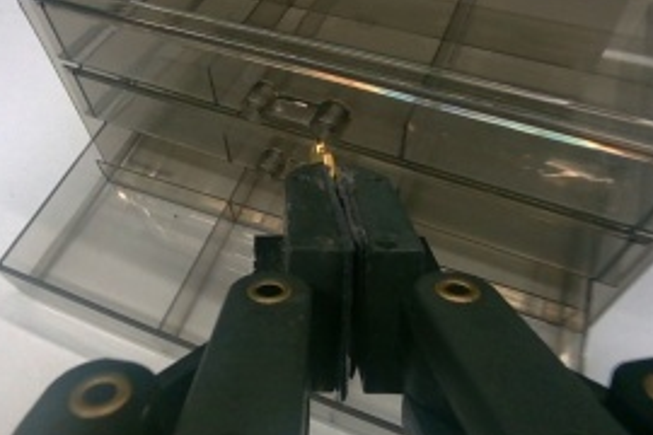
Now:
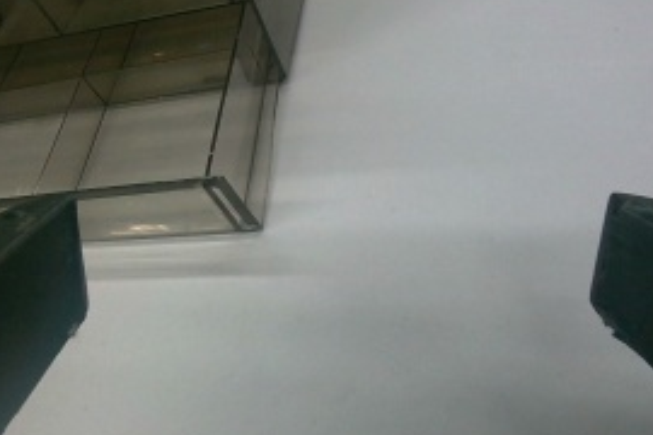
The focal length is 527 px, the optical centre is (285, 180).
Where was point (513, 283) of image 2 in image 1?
out of view
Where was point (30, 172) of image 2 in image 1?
hidden
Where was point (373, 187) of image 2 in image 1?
out of view
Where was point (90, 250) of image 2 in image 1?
out of view
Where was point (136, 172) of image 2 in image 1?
hidden
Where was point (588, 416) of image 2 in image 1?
out of view
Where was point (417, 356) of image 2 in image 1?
out of view
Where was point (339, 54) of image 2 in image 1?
[632, 324]
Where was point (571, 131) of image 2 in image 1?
out of view
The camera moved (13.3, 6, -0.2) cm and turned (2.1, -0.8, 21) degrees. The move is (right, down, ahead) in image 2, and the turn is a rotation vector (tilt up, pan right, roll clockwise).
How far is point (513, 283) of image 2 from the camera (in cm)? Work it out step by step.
Same point in image 1: out of view, so can't triangulate
Depth ~ 13.5 cm
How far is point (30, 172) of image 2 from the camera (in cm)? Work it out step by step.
Same point in image 1: hidden, so can't triangulate
Depth ~ 21.8 cm
